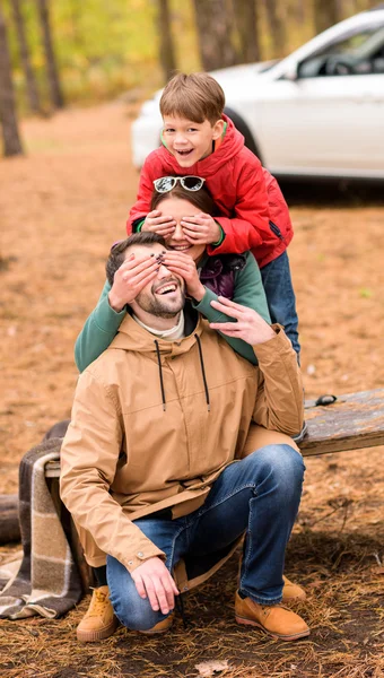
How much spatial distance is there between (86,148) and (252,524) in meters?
14.7

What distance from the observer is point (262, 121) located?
30.6 ft

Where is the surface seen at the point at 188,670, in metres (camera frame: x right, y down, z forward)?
(-0.01, 1.13, 2.99)

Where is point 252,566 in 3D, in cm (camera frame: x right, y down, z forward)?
(22, 82, 313)

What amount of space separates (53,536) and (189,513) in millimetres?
683

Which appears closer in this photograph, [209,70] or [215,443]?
[215,443]

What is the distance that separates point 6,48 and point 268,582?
1363cm

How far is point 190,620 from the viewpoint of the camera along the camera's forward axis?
3350mm

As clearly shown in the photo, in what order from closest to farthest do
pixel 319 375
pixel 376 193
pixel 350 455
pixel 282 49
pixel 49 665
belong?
pixel 49 665, pixel 350 455, pixel 319 375, pixel 376 193, pixel 282 49

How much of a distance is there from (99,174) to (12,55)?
26591 millimetres

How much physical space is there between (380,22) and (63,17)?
3175 cm

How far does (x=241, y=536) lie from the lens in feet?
10.9

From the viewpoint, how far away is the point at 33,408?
5.71 meters

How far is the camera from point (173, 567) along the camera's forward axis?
10.3ft

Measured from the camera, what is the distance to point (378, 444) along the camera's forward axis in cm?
358

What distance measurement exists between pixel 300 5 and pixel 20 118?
17.6 meters

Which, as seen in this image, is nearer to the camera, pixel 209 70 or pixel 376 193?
pixel 376 193

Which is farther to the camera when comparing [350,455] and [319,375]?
[319,375]

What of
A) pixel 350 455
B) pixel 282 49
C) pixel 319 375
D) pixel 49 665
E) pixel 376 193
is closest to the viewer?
pixel 49 665

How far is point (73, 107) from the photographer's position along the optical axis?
108ft

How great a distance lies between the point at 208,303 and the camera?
3115mm

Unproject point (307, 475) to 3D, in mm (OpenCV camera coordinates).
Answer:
(618, 726, 4668)

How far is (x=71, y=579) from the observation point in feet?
11.7
